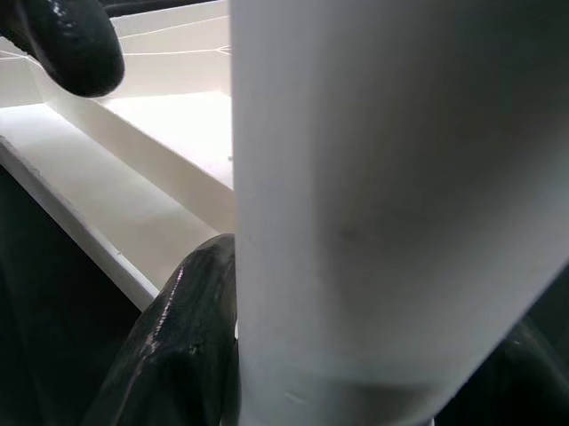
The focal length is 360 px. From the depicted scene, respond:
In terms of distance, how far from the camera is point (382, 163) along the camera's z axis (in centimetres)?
4.4

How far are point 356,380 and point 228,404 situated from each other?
2.8 centimetres

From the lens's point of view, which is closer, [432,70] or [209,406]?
[432,70]

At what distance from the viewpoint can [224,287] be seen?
0.069 metres

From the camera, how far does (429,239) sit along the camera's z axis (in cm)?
4.9

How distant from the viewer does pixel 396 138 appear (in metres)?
0.043

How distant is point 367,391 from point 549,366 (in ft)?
0.095

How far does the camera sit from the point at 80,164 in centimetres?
25.7

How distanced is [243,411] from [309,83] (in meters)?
0.058

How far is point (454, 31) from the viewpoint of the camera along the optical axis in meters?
0.037

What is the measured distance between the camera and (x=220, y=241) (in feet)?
0.262

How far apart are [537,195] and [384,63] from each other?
0.028m

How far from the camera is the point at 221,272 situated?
0.071 metres

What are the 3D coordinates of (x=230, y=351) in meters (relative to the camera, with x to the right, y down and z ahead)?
(-0.010, 0.027, 0.066)

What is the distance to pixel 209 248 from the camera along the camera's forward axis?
0.252 feet

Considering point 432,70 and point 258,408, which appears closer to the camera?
point 432,70

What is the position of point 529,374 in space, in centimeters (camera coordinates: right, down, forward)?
(3.8, 2.6, 5.5)

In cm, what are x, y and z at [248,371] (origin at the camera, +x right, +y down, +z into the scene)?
(-0.6, 2.8, 6.2)

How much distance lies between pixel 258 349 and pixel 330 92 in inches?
1.62
